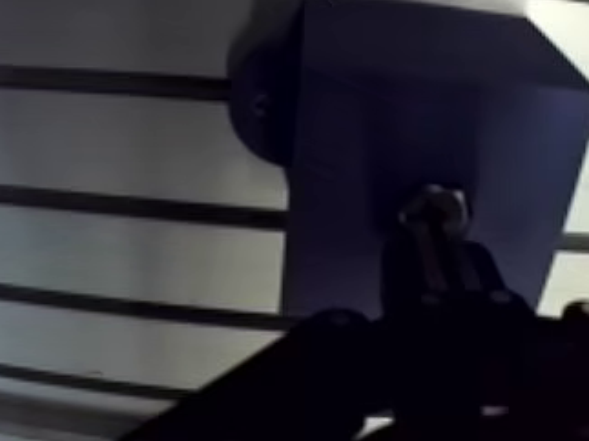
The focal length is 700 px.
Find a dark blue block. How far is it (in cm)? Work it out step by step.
Pixel: (445, 102)
Edges: (288, 154), (581, 156)
Apparent size = sqrt((581 - 288)**2 + (156 - 154)**2) = 293 px
Physical size ~ 7.4 cm
Distance = focal length * physical size / apparent size = 700 * 7.4 / 293 = 17.7 cm
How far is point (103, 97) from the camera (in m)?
0.239
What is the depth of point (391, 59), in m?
0.166
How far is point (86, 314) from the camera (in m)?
0.287
